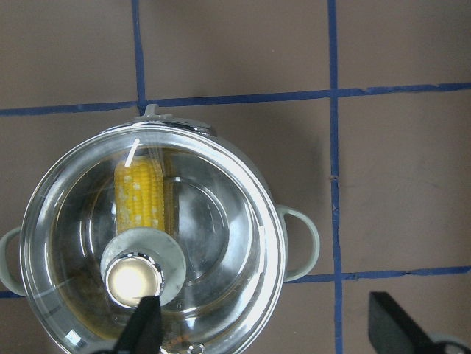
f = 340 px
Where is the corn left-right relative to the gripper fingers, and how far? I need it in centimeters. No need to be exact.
Left 11 centimeters.
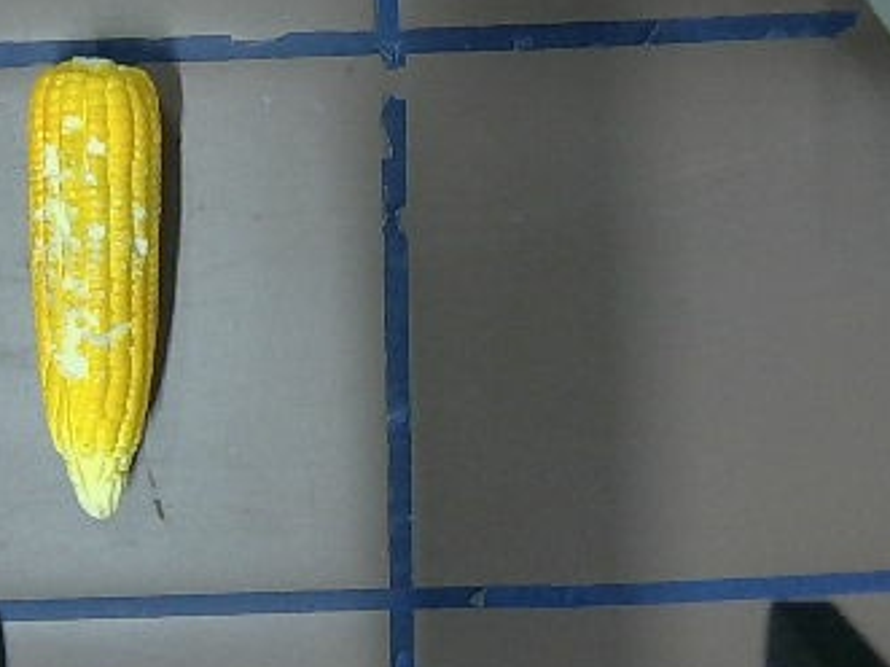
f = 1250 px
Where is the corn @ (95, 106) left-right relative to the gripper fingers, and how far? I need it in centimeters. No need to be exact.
Left 8 centimeters.
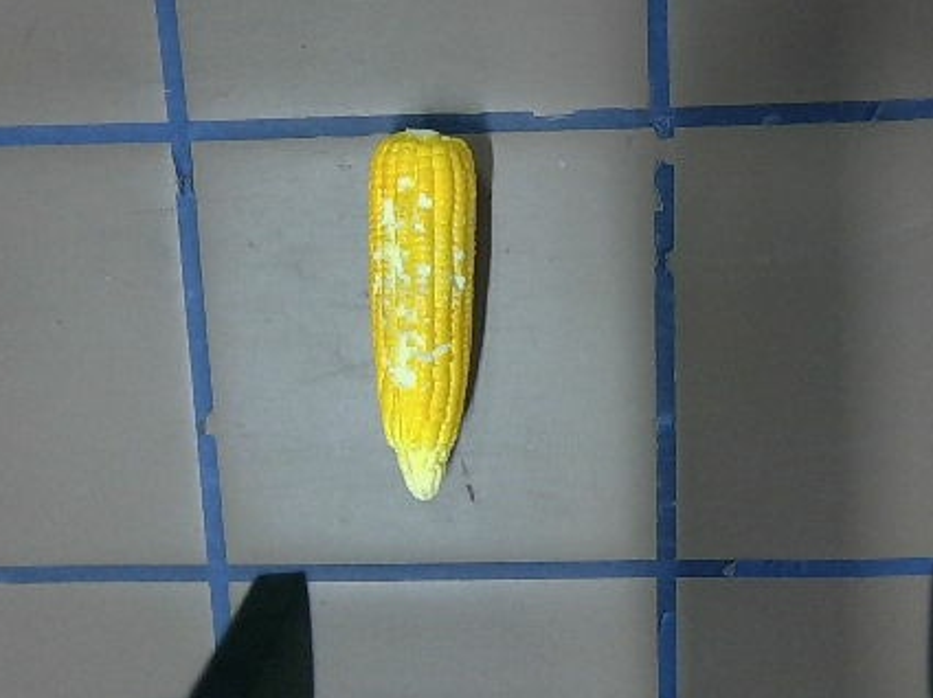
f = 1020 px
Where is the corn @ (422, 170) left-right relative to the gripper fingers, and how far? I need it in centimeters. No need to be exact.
Left 6 centimeters.
